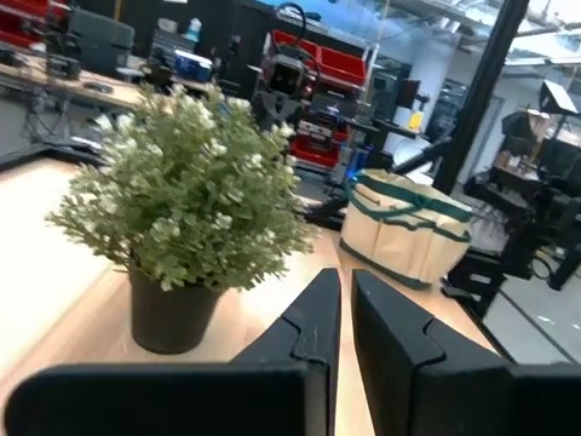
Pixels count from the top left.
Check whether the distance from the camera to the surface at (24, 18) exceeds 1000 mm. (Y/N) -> Y.
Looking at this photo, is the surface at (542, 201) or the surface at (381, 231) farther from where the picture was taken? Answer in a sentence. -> Of the surface at (542, 201) and the surface at (381, 231), the one sitting further away is the surface at (542, 201).
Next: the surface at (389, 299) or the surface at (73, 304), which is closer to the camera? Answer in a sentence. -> In the comparison between the surface at (389, 299) and the surface at (73, 304), the closer to the camera is the surface at (389, 299).
